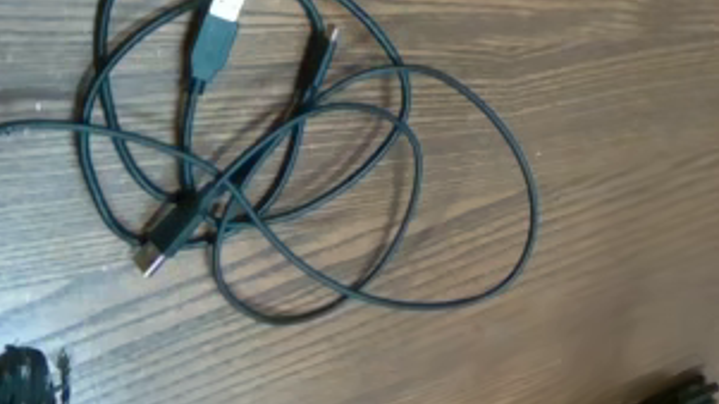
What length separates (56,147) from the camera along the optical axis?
0.331 m

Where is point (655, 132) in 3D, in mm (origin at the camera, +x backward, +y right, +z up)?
(-525, 206, 48)

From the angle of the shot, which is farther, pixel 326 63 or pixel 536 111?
pixel 536 111

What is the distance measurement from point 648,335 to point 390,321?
0.252 m

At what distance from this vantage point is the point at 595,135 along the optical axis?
494mm

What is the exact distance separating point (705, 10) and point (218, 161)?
354 mm

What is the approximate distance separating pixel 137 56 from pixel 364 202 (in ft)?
0.475

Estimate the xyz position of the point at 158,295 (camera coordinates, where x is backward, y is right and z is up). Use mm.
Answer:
(-379, -94, -43)

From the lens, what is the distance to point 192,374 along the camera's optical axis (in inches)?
15.91

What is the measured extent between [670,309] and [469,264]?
22.2 cm

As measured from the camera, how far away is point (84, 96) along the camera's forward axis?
0.327 metres

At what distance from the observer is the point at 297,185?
39.7 centimetres

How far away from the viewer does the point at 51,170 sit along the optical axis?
13.12 inches

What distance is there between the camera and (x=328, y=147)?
1.304 ft

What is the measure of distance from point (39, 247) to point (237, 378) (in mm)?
128

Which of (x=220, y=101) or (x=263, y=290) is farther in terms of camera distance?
(x=263, y=290)

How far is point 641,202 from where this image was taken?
0.542m

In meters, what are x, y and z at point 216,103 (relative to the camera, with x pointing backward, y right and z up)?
(-0.359, -0.065, 0.045)

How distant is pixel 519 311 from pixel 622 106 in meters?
0.151

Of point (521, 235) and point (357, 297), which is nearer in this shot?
point (357, 297)

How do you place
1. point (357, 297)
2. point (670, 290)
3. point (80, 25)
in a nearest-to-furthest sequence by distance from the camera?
1. point (80, 25)
2. point (357, 297)
3. point (670, 290)

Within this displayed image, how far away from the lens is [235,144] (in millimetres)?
371

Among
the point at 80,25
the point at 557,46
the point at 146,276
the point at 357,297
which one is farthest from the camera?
the point at 557,46
